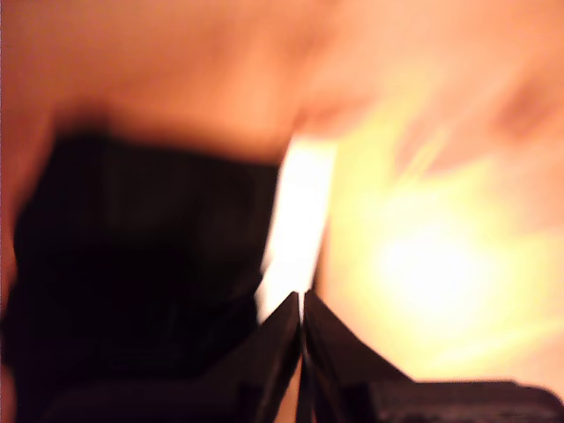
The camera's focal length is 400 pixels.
Input: Say the depth of the shorts @ <141, 247>.
Output: about 24.0 cm
Input: How far does pixel <293, 111> lie from the point of view of this shot?
Output: about 24.4 cm
Input: Where along the depth axis is pixel <463, 182>, counting from the camera?
Output: about 23.6 cm
Input: Report the depth value at pixel <511, 49>.
Output: about 24.0 cm
